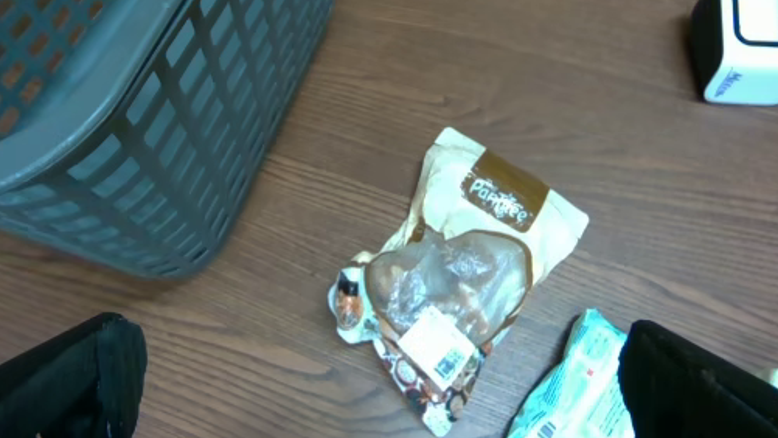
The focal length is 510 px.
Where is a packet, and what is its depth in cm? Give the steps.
Position in the image: (426, 297)
Edge pixels: (388, 240), (510, 323)
Apparent size = sqrt((510 - 388)^2 + (323 - 240)^2) = 148 px
Actual size: about 12.1 cm
Depth = focal length * actual size / apparent size = 510 * 12.1 / 148 = 41.7 cm
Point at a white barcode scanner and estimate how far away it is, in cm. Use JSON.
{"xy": [753, 20], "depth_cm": 47.7}
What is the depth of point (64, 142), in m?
0.197
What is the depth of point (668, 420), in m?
0.082
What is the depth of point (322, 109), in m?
0.517
